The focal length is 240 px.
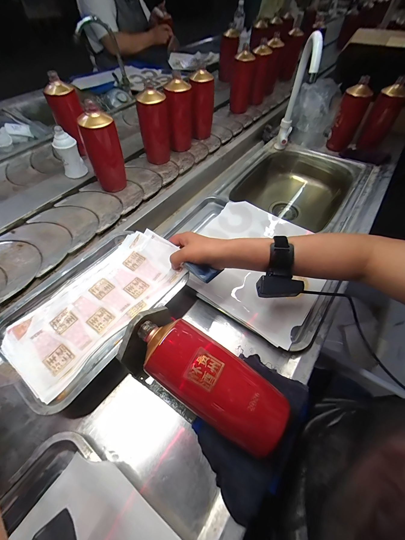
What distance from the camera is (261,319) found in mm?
440

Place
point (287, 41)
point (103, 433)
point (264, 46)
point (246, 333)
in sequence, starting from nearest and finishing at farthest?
point (103, 433) → point (246, 333) → point (264, 46) → point (287, 41)

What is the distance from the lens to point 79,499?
0.962ft

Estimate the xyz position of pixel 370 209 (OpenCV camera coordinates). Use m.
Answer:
(0.465, -0.168, 0.656)

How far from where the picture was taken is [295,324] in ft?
1.437

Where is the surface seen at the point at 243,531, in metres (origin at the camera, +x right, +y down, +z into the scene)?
(0.048, 0.309, 0.280)

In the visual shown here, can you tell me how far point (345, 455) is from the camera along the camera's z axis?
300mm

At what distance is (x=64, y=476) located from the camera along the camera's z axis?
0.312 meters

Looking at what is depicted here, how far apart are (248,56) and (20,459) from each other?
119.5 cm

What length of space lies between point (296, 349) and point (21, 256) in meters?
0.592

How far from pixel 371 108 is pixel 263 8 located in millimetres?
1118

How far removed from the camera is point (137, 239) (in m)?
0.491

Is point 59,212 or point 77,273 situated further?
point 59,212

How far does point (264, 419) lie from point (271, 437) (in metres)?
0.018

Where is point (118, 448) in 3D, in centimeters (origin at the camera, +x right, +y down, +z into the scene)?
(-11.9, 25.3, 33.6)

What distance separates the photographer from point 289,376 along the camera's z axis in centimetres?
38.4

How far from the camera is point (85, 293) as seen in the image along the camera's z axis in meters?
0.429

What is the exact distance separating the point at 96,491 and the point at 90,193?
2.054 ft

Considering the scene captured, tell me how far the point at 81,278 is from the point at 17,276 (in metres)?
0.156

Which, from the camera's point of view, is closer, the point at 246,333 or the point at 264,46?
the point at 246,333

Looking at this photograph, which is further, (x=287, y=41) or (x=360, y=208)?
(x=287, y=41)

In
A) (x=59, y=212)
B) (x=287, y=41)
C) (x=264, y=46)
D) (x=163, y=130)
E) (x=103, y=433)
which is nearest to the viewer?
(x=103, y=433)

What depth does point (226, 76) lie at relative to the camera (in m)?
1.101
